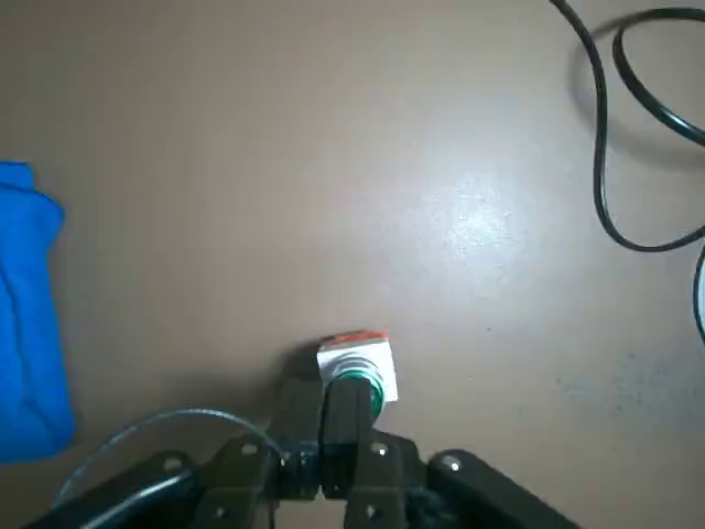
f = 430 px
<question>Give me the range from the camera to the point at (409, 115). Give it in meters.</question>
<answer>0.245 meters, roughly.</answer>
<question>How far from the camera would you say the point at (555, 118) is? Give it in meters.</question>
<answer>It's 0.244 meters away.</answer>
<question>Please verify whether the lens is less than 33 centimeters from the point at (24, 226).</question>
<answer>yep</answer>
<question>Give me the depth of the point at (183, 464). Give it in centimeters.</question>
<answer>I'd estimate 9.4 centimeters.</answer>
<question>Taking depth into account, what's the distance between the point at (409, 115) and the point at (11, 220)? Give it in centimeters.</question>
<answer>About 23.1 centimeters, straight-line.</answer>
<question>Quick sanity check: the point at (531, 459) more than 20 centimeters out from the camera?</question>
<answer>yep</answer>
